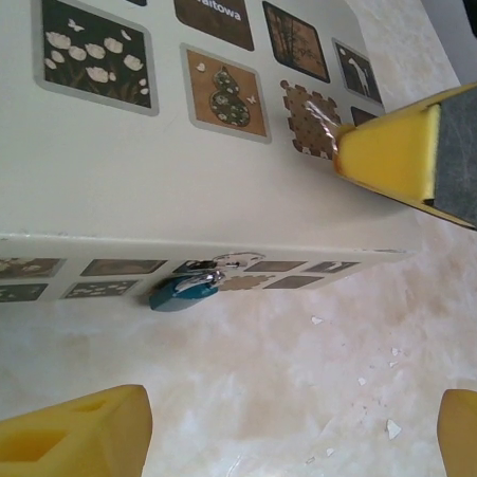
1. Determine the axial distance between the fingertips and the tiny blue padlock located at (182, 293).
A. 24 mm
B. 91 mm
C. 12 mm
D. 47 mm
B.
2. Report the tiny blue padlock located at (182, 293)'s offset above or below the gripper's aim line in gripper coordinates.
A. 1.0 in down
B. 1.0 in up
A.
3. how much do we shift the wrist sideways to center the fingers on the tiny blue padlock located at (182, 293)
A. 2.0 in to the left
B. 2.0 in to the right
A.
